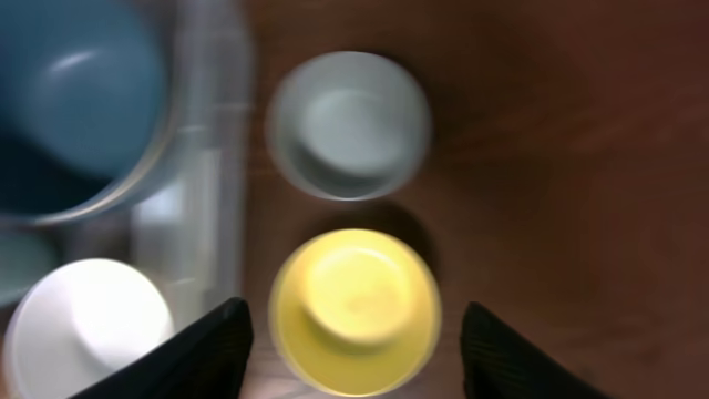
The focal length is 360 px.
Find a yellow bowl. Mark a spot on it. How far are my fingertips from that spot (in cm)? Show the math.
Where the fingertips would meet: pixel (350, 330), depth ≈ 9.5 cm
Yellow bowl: pixel (356, 309), depth ≈ 30.5 cm
Forward = object depth − fingertip depth = 30.5 − 9.5 = 21.0 cm
Right of the fingertips ≈ 0.4 cm
Down from the fingertips ≈ 6.0 cm
Distance = √(forward² + right² + down²) = √(21.0² + 0.4² + 6.0²) = 21.8 cm
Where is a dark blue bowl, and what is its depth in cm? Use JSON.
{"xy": [82, 67], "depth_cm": 29.9}
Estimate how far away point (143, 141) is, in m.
0.300
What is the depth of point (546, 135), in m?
0.320
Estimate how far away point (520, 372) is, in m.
0.062
